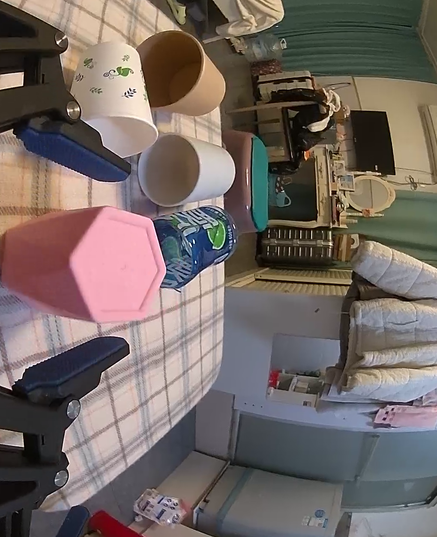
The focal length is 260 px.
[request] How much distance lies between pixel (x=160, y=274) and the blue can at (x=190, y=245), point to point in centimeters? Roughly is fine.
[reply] 10 cm.
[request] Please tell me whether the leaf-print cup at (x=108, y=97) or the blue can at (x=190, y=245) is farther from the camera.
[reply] The blue can.
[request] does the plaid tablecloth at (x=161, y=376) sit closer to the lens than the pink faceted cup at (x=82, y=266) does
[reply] Nope.
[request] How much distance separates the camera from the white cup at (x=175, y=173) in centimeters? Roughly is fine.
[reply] 24 cm.
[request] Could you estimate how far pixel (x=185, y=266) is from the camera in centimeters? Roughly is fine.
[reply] 23 cm.
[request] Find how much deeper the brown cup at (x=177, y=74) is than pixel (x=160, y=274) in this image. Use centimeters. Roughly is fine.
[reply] 13 cm.
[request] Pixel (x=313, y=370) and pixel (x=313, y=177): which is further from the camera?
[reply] Pixel (x=313, y=177).
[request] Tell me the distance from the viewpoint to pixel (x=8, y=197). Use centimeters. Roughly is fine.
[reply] 12 cm.
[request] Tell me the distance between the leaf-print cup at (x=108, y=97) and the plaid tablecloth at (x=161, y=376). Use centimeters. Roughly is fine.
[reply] 29 cm.
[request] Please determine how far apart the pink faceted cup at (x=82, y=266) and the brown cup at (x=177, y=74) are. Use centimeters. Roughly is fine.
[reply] 29 cm.
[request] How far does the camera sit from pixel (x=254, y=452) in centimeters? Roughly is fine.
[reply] 139 cm.
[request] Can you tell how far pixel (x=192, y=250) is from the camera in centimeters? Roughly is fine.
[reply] 23 cm.
